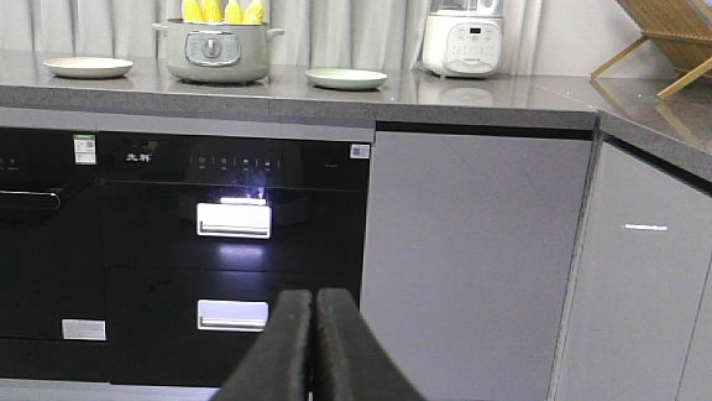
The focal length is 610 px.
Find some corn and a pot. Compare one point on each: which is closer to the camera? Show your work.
Corn: at (190, 9), depth ~ 147.1 cm
Pot: at (208, 52), depth ~ 133.6 cm
Compare the depths: 133.6 < 147.1
Closer to the camera: pot
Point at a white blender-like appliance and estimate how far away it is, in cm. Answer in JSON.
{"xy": [462, 34], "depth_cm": 164.9}
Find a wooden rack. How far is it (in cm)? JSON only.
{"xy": [671, 15], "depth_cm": 152.5}
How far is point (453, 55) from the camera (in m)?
1.665
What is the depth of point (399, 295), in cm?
141.8
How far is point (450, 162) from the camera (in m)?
1.321
